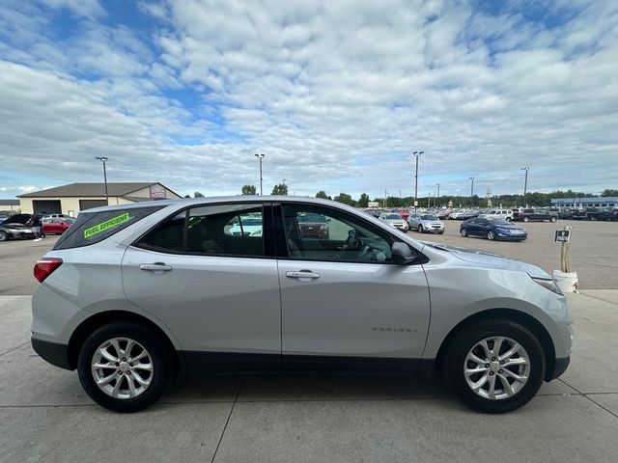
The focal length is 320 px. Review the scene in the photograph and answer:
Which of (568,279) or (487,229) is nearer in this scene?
(568,279)

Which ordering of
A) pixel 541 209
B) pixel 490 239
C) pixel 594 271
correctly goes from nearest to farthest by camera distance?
pixel 594 271
pixel 490 239
pixel 541 209

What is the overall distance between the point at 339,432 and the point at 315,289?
3.53ft

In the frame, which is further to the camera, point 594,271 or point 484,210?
point 484,210

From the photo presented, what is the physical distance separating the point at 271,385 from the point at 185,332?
3.40 feet

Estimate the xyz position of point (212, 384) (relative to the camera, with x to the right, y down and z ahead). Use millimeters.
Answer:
(-926, 1476, 3117)

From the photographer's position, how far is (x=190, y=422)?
2537 millimetres

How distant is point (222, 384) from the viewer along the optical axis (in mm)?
3123

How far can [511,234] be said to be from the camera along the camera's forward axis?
18.2 meters

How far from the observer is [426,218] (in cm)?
2598

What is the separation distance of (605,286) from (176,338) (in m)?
8.38

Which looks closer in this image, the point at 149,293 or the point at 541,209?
the point at 149,293

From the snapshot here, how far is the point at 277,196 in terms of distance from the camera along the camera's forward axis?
2.93m

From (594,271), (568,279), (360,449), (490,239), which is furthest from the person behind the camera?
(490,239)

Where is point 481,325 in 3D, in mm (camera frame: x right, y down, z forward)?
(1376, 752, 2582)

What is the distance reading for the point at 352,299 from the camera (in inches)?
101

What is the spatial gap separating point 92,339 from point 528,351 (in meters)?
3.50

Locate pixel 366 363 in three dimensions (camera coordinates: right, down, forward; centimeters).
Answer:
(47, 107, 262)

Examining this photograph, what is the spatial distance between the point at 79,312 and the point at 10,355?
2.10 metres

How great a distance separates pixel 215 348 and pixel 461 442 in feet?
6.44

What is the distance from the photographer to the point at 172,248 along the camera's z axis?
269cm

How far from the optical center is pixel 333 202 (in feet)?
9.66

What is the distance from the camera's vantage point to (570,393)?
9.64ft
